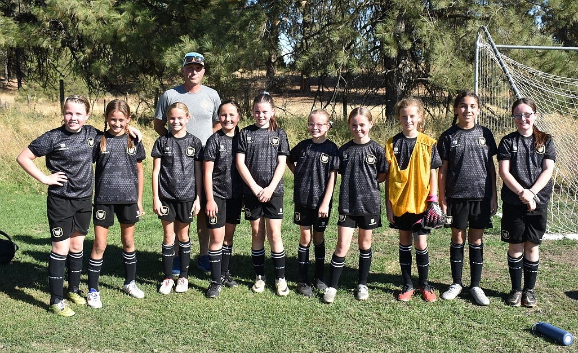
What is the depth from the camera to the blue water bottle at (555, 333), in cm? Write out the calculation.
Opposite edges: (533, 324), (572, 342)
Physical size parallel to the image plane: about 27.9 cm
Size in pixels = sqrt((572 - 533)^2 + (342 - 324)^2) = 43 px
Focal length: about 550 px
Distance = focal length * physical size / size in pixels = 550 * 27.9 / 43 = 356.9 cm
